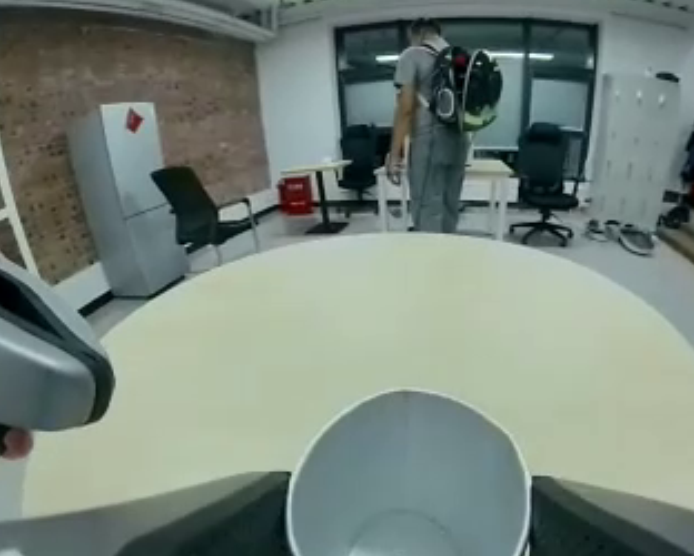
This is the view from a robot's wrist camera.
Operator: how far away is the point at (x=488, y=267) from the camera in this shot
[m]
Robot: approx. 0.678 m
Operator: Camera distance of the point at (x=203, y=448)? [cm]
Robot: approx. 33.9 cm
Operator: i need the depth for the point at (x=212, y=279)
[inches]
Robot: approx. 31.2 in
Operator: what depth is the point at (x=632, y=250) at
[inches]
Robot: approx. 102.7 in
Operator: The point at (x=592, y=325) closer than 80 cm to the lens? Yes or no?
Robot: yes
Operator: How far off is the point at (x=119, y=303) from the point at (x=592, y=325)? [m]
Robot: approx. 3.347 m
